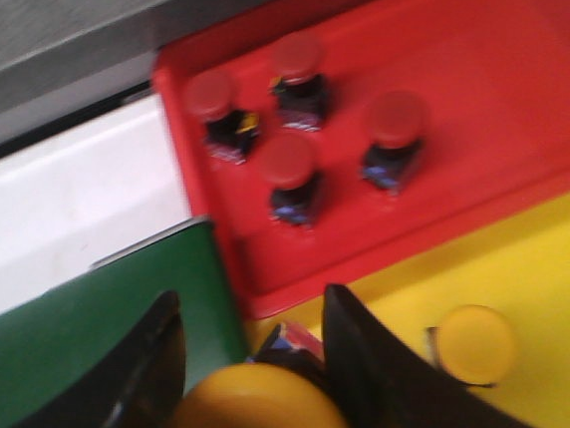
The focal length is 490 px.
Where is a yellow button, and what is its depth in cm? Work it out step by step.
Location: (475, 343)
Edge pixels: (475, 305), (475, 384)
Apparent size = 384 - 305 = 79 px
Physical size ≈ 3.7 cm
Depth = focal length * physical size / apparent size = 490 * 3.7 / 79 = 22.9 cm
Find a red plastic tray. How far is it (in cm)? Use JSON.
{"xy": [473, 39], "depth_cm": 40.0}
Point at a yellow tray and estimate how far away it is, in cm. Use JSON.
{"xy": [508, 266], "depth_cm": 32.3}
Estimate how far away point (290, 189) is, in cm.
31.4
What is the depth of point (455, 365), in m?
0.240
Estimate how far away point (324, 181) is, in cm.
37.4
